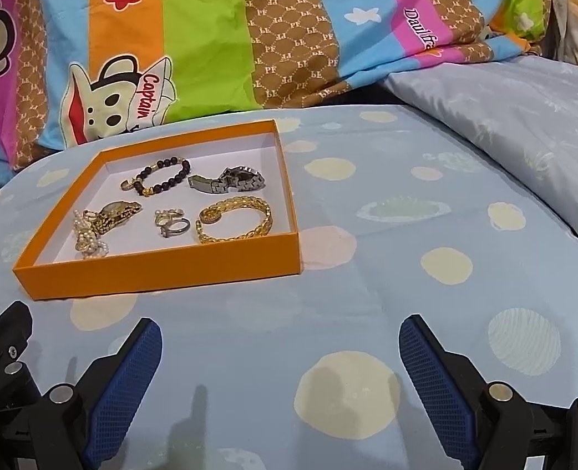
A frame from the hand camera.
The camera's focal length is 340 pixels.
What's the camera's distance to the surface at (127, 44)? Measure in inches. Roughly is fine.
18 in.

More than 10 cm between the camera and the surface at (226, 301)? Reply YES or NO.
YES.

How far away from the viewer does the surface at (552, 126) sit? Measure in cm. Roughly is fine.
31 cm.

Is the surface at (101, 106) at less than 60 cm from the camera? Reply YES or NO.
YES.

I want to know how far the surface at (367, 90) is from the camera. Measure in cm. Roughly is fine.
51 cm.

